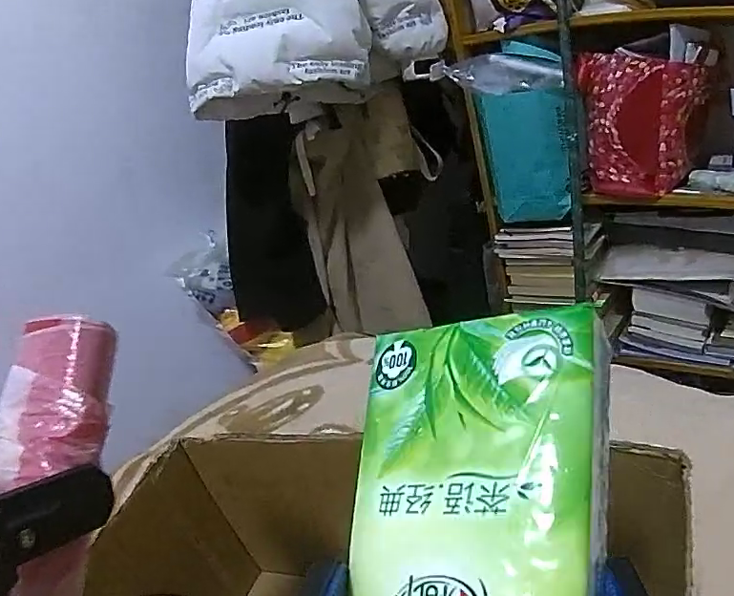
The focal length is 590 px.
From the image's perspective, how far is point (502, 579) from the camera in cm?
9.4

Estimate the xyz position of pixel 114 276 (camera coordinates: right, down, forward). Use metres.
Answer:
(-0.540, -0.066, 1.182)

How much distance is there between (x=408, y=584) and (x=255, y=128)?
107.9 centimetres

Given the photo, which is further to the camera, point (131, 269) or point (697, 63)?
point (131, 269)

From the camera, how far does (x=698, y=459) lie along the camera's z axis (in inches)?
12.70

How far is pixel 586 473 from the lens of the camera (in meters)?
0.096

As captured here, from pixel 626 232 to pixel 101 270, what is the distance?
3.421 ft

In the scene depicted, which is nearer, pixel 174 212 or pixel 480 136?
pixel 480 136

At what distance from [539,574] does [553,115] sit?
934 mm

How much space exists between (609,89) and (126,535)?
918 millimetres

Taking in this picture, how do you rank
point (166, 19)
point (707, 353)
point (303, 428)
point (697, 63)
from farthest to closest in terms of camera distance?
point (166, 19)
point (707, 353)
point (697, 63)
point (303, 428)

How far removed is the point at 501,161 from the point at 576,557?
3.202ft

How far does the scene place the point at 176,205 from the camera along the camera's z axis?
1258mm

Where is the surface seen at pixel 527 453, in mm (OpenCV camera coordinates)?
(29, 28, 102)

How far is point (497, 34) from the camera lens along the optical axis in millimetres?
956

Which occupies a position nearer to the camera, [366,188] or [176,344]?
[366,188]

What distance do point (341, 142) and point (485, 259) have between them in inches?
14.40

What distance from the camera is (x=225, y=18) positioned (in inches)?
33.41

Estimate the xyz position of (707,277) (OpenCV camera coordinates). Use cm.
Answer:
(57.5, -5.7, 89.3)

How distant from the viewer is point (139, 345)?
1.230 m

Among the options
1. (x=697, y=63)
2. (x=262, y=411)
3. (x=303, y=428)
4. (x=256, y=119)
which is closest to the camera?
(x=303, y=428)

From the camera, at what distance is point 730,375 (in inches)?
34.98

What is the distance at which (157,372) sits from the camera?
4.146 feet
